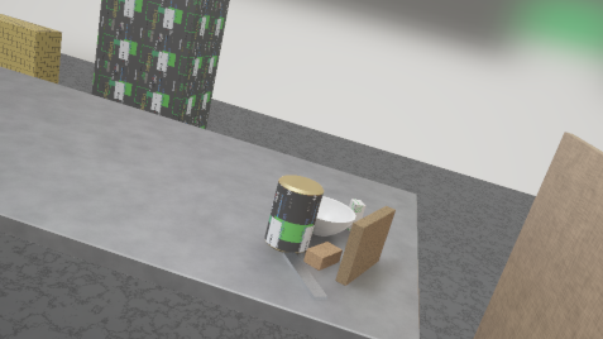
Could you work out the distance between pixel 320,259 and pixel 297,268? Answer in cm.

4.0

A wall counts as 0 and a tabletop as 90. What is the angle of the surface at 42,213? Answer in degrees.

90

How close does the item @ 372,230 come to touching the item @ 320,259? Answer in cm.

2.4

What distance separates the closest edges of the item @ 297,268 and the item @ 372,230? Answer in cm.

3.8

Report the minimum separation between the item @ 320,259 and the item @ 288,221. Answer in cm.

1.6

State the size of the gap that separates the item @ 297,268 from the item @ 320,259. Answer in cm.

0.9

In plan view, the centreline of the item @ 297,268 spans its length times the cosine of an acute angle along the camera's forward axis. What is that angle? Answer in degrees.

28

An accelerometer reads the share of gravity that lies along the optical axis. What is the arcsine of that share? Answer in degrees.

17

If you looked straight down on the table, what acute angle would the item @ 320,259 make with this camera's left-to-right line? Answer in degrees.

51

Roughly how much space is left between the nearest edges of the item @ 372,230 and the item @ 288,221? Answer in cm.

7.6

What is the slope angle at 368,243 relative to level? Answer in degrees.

90

